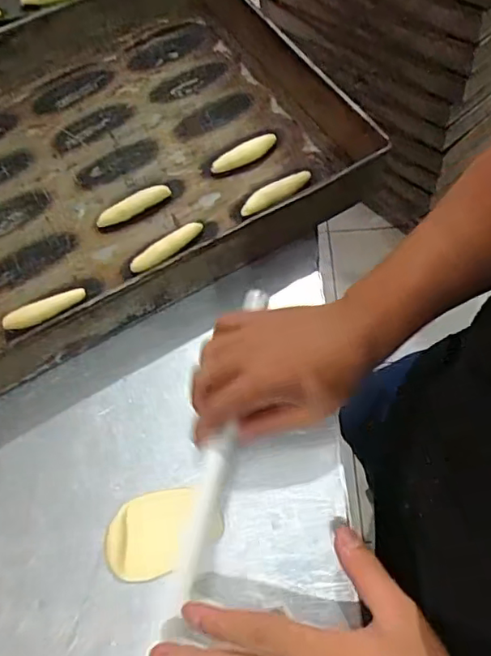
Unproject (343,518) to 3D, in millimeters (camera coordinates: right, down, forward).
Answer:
(67, 130, 386)

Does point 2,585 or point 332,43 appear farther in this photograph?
point 332,43

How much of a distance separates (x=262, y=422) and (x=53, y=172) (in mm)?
340

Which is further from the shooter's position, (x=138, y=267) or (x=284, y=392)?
(x=138, y=267)

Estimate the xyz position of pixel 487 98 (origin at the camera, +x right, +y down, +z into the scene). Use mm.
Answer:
(490, -465, 1126)

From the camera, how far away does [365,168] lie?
0.46m

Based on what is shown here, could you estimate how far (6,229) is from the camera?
52.4 centimetres

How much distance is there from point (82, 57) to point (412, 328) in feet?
1.59

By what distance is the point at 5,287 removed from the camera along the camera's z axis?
0.50 meters

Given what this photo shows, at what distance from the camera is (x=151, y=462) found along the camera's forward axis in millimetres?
414

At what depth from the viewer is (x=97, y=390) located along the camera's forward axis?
447 mm

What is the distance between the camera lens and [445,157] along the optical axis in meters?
1.18

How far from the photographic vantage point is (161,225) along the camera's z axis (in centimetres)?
51.3

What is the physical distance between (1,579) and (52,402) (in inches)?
4.99

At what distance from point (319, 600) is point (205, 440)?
127mm

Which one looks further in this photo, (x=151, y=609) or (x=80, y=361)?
(x=80, y=361)

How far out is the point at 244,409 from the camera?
1.238 feet

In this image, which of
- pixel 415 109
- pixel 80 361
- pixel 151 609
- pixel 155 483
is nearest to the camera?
pixel 151 609

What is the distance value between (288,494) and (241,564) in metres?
0.06

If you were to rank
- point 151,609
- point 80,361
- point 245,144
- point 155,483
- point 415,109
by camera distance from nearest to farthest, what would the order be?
point 151,609, point 155,483, point 80,361, point 245,144, point 415,109

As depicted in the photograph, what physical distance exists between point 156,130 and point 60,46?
16.1 centimetres

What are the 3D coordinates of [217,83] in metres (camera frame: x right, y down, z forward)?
(-0.029, -0.257, 0.587)

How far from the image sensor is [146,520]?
0.39 meters
